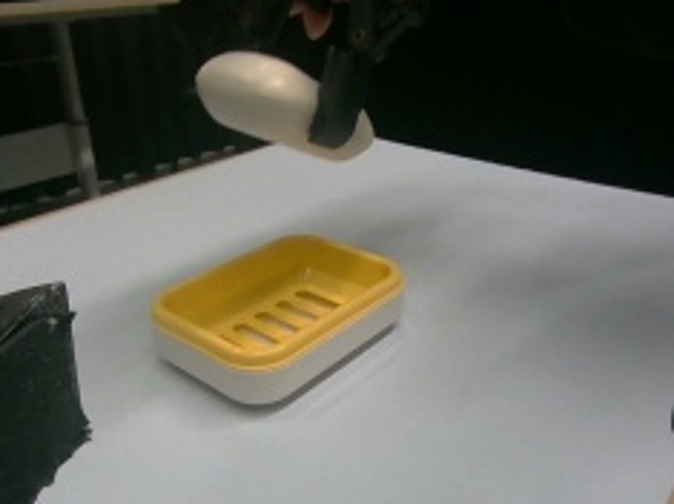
width (the slotted dish seen at (276, 313))	13.6 cm
soap position in the image	(276, 101)
